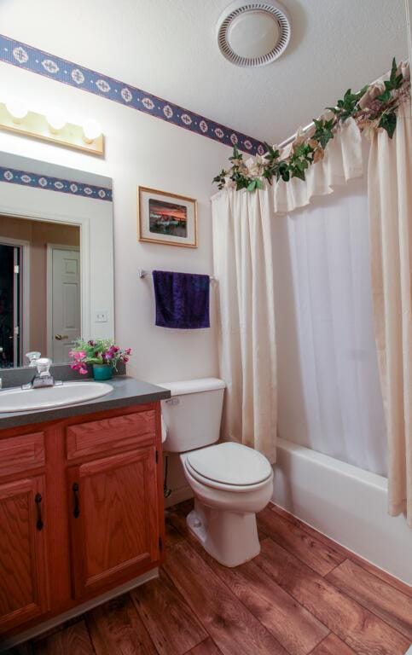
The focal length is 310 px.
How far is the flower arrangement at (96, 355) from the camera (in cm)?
156.5
